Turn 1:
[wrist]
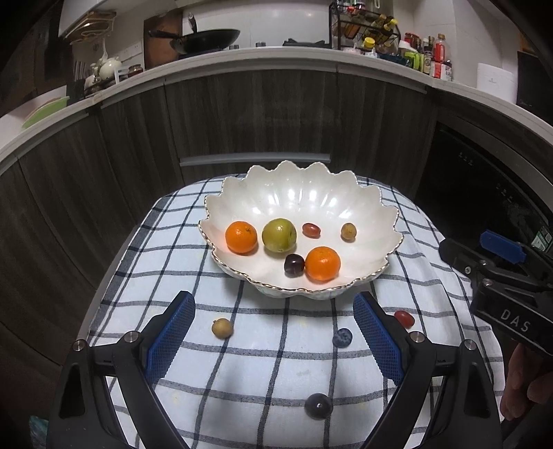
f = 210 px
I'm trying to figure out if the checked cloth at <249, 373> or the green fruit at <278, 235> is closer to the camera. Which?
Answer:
The checked cloth is the nearer one.
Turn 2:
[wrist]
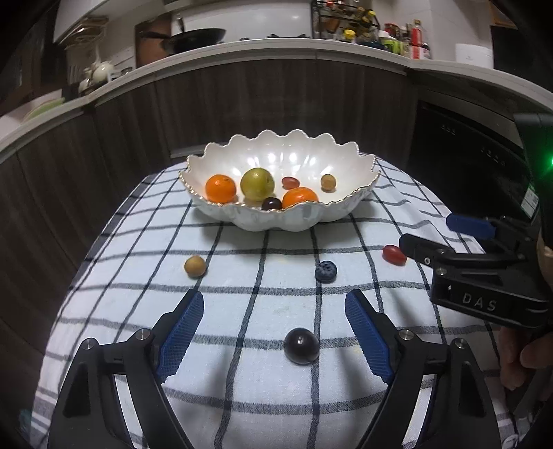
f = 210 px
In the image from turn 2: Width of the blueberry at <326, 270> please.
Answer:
roughly 2.2 cm
